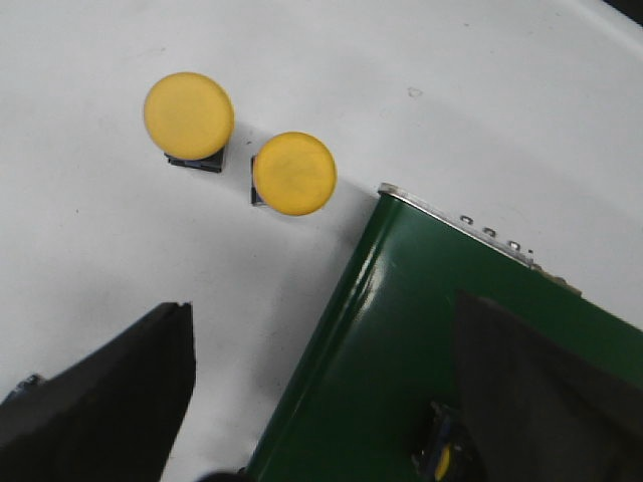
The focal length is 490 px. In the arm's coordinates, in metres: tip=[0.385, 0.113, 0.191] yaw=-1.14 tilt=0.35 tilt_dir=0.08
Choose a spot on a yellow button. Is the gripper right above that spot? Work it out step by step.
Yellow button: pixel (188, 110)
Spot straight below the gripper: (276, 266)
Error right in the image ~ -0.045 m
Error up in the image ~ 0.077 m
Image right, in the arm's axes = (cos(yaw), sin(yaw)) = (cos(-1.14), sin(-1.14)) = (0.418, -0.909)
Image up, in the arm's axes = (-sin(yaw), cos(yaw)) = (0.909, 0.418)
Move = error right * image right + error up * image up = -0.045 * (0.418, -0.909) + 0.077 * (0.909, 0.418) = (0.051, 0.073) m
New position = tip + move = (0.385, 0.113) + (0.051, 0.073) = (0.436, 0.186) m
Length of the move = sqrt(0.051**2 + 0.073**2) = 0.089 m
Lined up (within 0.02 m)? 0.089 >= 0.02, so no
